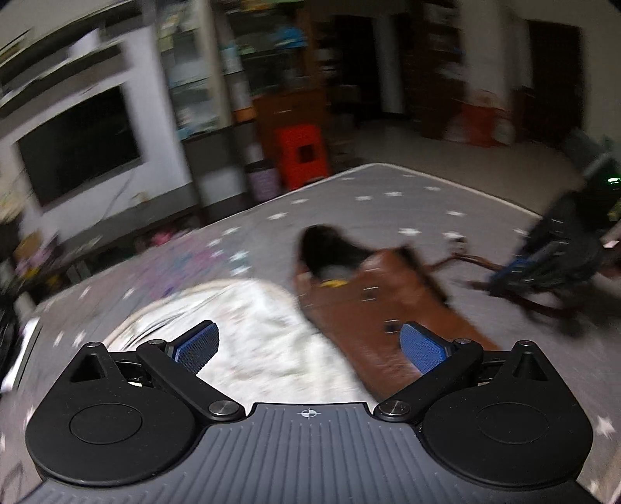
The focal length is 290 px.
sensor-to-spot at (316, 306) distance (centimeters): 25
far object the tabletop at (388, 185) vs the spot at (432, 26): spot at (432, 26)
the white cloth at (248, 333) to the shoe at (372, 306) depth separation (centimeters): 10
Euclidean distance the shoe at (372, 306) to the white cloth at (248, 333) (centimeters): 16
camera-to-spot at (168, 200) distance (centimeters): 195
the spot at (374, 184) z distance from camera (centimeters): 59
